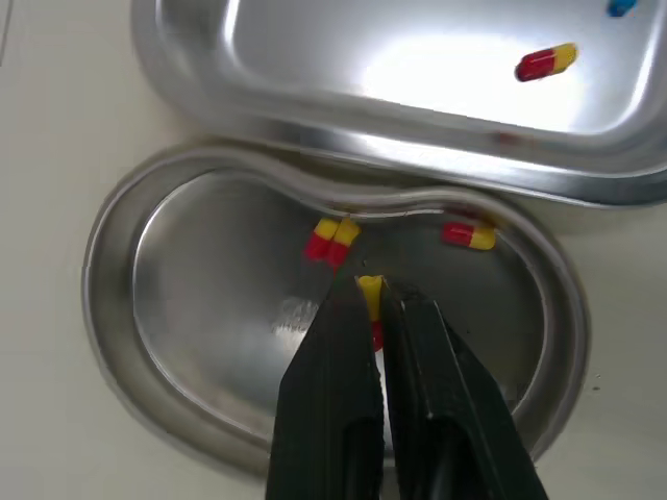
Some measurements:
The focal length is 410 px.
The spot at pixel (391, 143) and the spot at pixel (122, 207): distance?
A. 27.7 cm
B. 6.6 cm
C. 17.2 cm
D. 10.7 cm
D
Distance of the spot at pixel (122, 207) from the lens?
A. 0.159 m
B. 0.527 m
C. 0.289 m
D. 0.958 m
A
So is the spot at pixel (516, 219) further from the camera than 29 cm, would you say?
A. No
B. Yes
A
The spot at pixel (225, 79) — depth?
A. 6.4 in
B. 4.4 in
A
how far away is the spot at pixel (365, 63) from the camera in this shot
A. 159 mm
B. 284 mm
A
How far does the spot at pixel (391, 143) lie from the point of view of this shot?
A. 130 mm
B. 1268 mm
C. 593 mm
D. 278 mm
A
